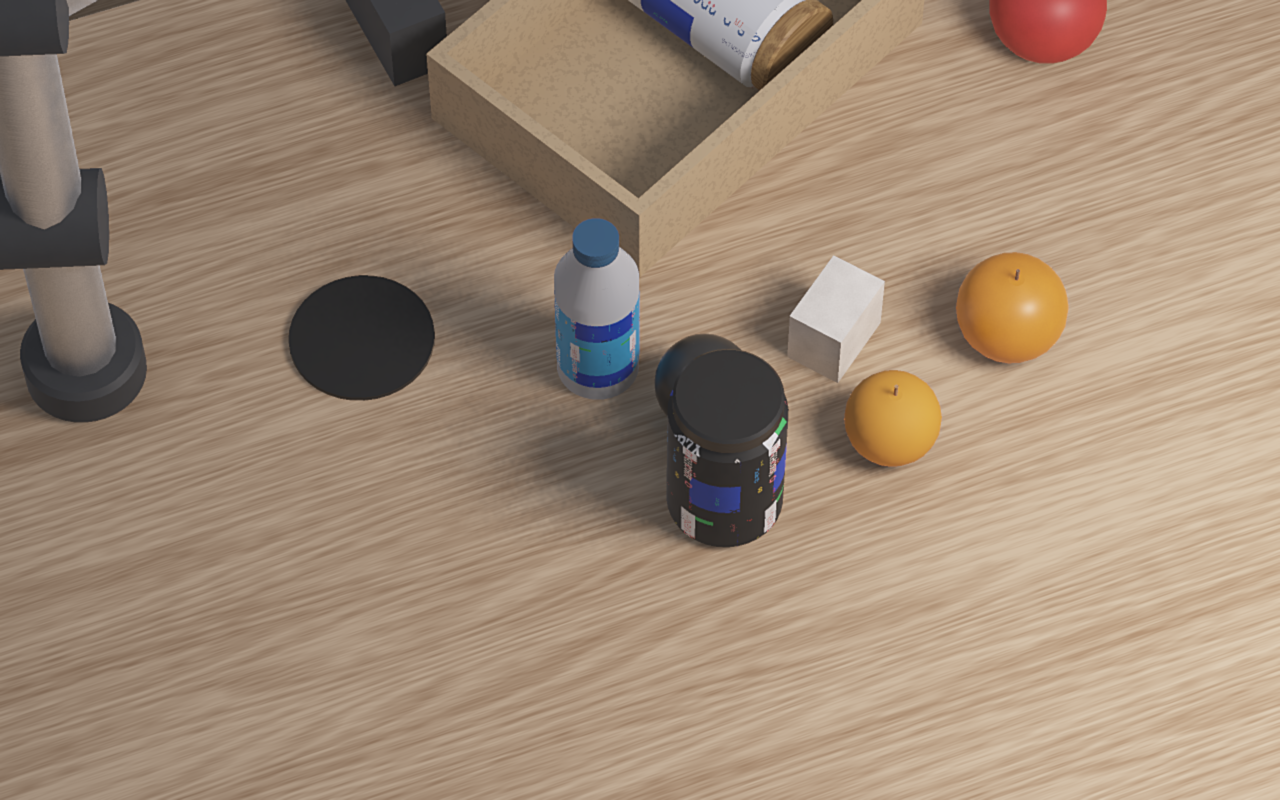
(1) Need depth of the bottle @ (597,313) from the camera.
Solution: 239 cm
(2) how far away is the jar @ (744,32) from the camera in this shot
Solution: 255 cm
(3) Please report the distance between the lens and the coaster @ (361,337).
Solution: 250 cm
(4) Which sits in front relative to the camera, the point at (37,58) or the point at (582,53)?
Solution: the point at (37,58)
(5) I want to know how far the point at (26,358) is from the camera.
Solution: 246 cm
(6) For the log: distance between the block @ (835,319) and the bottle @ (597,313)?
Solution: 17 cm
